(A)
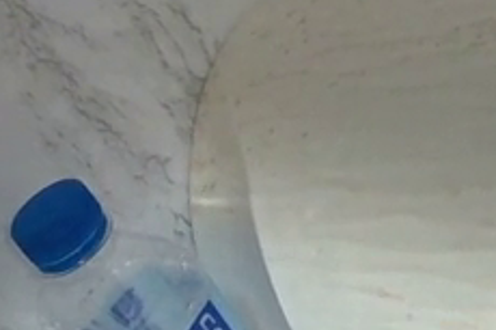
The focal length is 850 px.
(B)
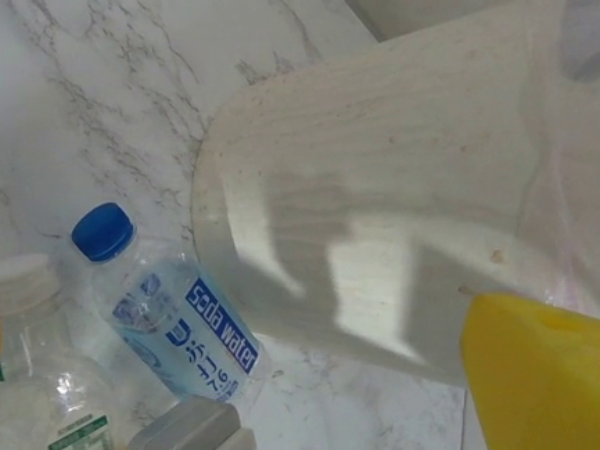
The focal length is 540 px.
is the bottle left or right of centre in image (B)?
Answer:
Left.
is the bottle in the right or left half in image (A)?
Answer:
Left.
